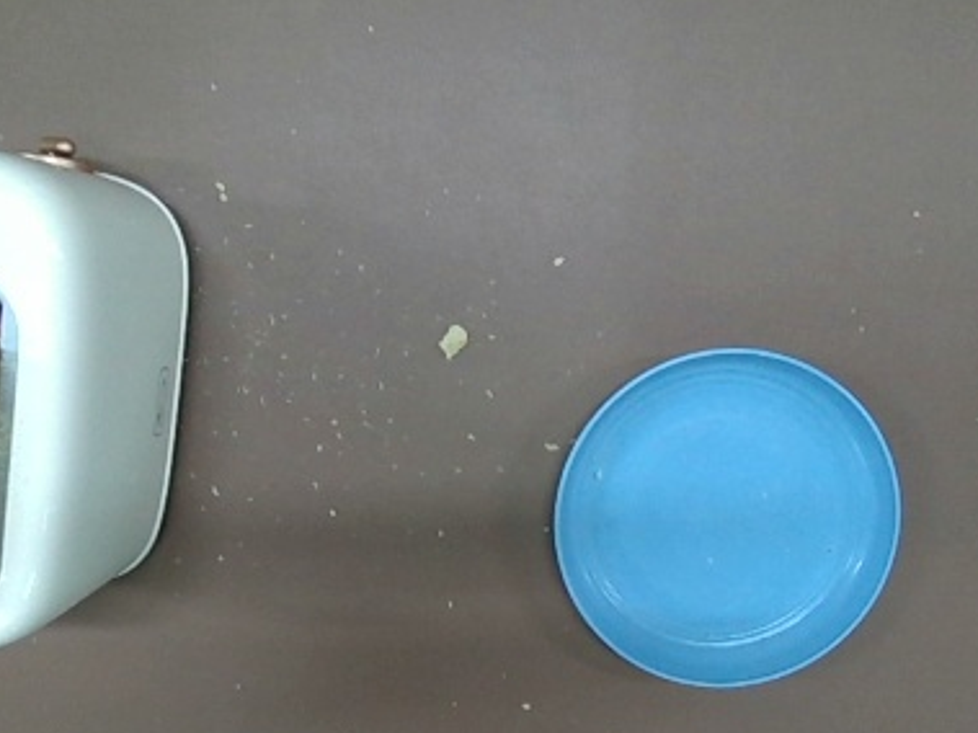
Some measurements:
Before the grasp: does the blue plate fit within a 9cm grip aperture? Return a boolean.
false
